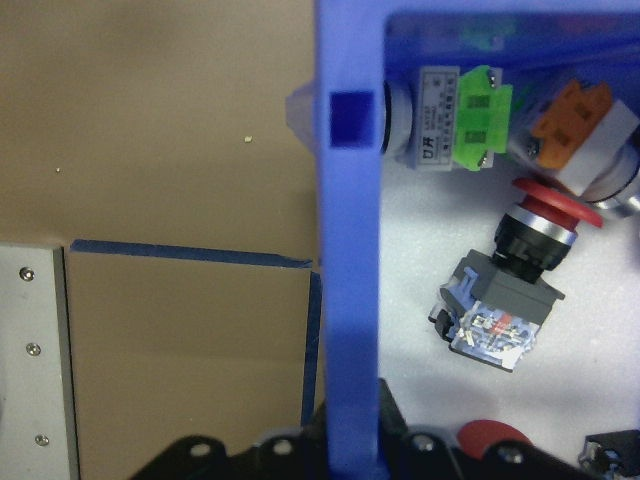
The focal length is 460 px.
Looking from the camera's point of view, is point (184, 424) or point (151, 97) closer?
point (151, 97)

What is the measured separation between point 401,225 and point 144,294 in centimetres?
20.0

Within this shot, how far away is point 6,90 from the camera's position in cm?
31.9

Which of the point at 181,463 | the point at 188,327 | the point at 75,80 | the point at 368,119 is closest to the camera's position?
the point at 368,119

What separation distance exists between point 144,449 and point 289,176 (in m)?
0.259

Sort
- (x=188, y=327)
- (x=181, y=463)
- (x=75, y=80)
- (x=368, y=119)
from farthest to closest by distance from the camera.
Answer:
(x=188, y=327)
(x=75, y=80)
(x=181, y=463)
(x=368, y=119)

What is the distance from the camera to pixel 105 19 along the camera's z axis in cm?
30.9

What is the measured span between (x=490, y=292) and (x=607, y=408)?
171 mm

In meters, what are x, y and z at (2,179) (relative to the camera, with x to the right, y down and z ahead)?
(-0.233, -0.043, 0.333)

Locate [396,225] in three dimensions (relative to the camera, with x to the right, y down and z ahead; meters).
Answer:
(0.050, -0.009, 0.317)

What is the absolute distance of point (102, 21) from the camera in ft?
1.014

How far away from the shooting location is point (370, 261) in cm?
9.2

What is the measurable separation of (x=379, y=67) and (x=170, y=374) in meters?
0.345

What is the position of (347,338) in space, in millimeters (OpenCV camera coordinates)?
(5, 21, 97)

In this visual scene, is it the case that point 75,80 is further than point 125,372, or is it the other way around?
point 125,372

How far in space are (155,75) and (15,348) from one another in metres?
0.238

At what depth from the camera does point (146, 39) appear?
312 millimetres

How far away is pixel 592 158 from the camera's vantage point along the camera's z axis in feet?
0.790

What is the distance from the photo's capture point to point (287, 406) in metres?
0.377

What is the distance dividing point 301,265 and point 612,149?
211mm

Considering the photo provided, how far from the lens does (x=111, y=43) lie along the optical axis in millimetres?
312

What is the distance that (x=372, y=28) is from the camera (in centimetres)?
8.1
